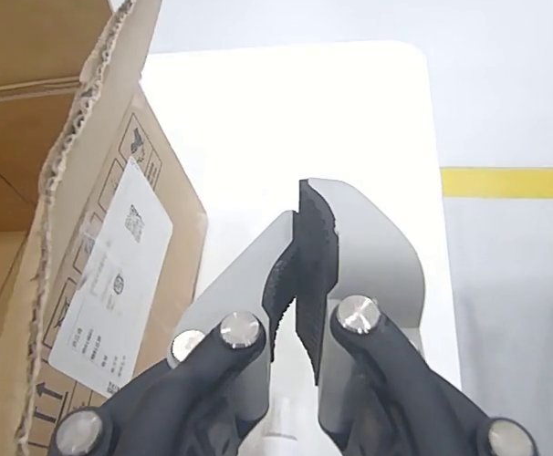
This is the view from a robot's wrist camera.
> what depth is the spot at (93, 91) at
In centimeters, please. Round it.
Close to 12 centimeters.
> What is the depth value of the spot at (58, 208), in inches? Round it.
4 inches from the camera.
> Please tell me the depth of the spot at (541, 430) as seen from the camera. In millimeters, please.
Close to 788 millimeters.
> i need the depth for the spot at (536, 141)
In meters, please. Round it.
Roughly 1.20 meters.
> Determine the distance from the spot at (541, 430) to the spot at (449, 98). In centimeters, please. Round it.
Just about 97 centimeters.
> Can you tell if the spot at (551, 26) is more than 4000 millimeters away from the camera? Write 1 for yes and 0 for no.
0
